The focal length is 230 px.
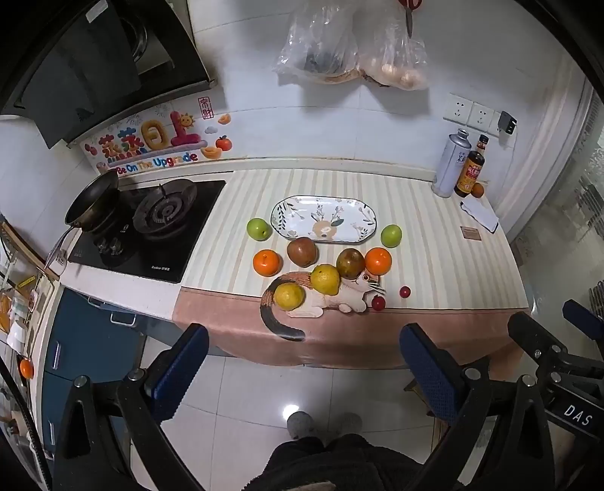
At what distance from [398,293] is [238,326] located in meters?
0.37

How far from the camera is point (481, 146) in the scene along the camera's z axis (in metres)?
0.52

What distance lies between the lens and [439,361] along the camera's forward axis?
0.250ft

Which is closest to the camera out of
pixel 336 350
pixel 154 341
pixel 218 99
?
pixel 336 350

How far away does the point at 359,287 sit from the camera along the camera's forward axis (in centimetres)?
51.7

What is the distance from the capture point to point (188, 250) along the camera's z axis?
0.59 m

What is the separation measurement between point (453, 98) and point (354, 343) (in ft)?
2.38

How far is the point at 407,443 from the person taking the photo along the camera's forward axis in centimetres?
84.0

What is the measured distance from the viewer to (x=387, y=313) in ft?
1.56

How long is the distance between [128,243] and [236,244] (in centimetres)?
42.6

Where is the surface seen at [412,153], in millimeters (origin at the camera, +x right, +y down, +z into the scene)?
(365, -348, 661)

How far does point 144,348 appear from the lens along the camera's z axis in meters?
1.18

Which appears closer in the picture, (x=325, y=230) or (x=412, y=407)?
(x=325, y=230)

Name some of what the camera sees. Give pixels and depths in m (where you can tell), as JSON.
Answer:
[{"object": "black gas hob", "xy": [150, 230], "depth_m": 0.607}, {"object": "tabletop", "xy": [433, 241], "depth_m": 0.577}, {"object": "dark sauce bottle", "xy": [469, 172], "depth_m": 0.593}, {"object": "dark frying pan", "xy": [92, 201]}]

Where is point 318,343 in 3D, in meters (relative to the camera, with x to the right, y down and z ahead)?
(0.031, 0.180, 0.457)

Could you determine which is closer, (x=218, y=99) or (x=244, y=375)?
(x=218, y=99)

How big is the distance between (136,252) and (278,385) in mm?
939

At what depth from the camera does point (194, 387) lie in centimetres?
107.3
